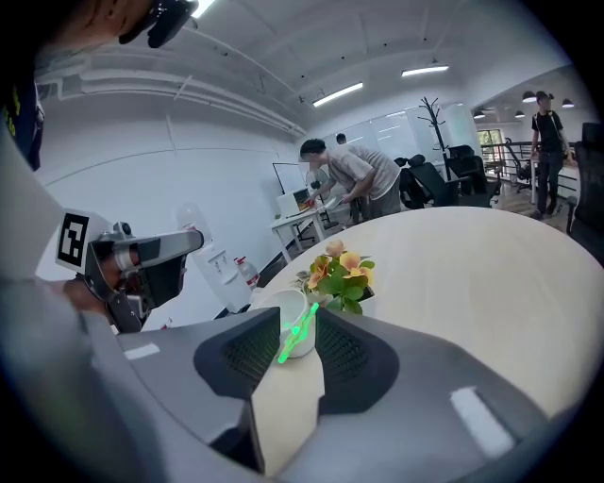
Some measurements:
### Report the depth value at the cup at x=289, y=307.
Looks like 27.3 cm.

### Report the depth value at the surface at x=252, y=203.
Looks like 232.5 cm.

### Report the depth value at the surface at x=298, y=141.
Looks like 399.3 cm.

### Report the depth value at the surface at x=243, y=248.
Looks like 204.9 cm.

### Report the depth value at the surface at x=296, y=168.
Looks like 327.4 cm.

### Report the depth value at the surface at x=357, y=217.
Looks like 290.2 cm.

